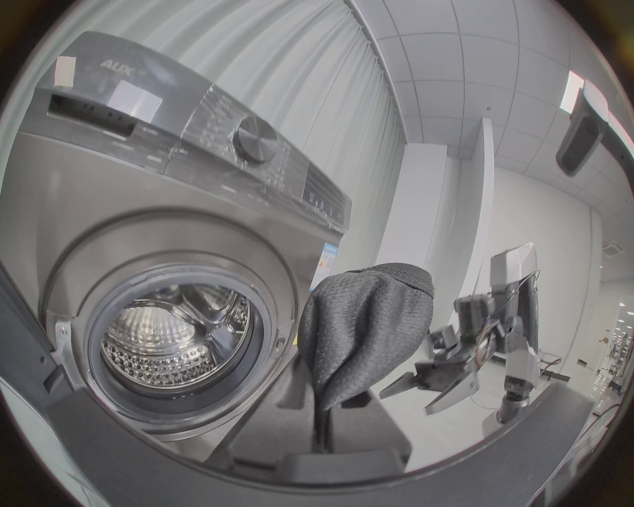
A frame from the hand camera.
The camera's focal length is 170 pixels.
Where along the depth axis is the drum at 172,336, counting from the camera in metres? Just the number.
0.391
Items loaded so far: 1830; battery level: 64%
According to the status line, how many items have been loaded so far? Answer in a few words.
1830 items
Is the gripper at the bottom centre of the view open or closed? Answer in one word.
Closed
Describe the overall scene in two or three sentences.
A grey front-loading washing machine with its door open stands in front of a pale curtain, while a gripper in the foreground holds a piece of dark fabric. Another robotic arm with a gripper is visible on the right. The room has white walls and a tiled ceiling.
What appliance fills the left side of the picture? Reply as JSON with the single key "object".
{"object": "washing machine"}
